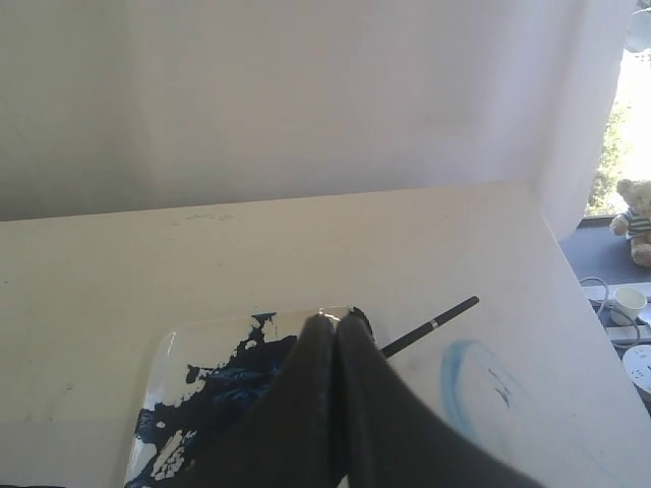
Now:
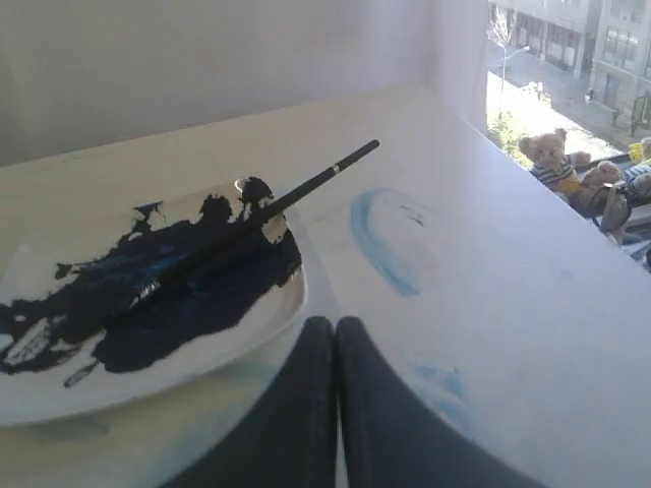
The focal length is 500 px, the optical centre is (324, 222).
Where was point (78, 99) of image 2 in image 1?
[204, 153]
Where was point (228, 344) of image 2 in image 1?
out of view
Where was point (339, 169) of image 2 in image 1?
[437, 325]
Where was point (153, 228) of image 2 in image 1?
[265, 338]
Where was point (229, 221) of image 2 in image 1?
hidden
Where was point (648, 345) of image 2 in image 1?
out of view
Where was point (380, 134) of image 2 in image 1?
[479, 258]
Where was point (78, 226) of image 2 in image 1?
[203, 316]
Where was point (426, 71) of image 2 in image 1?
[535, 162]
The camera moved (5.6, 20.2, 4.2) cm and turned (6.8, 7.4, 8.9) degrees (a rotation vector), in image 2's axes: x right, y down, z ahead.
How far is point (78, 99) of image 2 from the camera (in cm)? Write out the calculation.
Same point in image 1: (204, 153)
Lens distortion: small
Corrected for the turn = (204, 153) rotated by (-6.8, -7.4, -8.9) degrees = (129, 236)
Parallax in y = 236 - 99 = 137 px
Pixels from centre = 236 - 222 = 14 px
Depth = (focal length * move down - pixels from centre * move ahead) / parallax = (500 * 20.2 - 14 * 4.2) / 137 = (10100 - 58.8) / 137 = 10041.2 / 137 = 73.3 cm
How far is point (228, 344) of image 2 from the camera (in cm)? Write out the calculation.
Same point in image 1: out of view, so can't triangulate
Depth: about 34.1 cm
